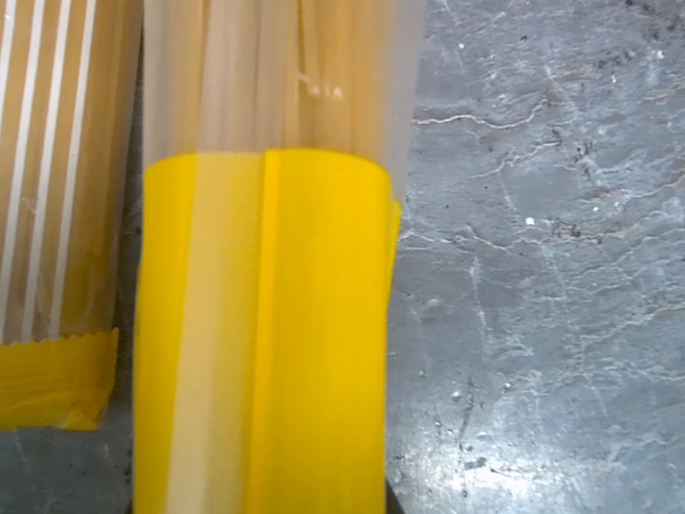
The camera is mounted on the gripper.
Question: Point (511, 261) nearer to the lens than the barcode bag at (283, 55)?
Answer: No

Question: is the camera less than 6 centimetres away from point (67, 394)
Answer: No

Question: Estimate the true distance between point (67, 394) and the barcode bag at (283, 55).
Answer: 85 millimetres

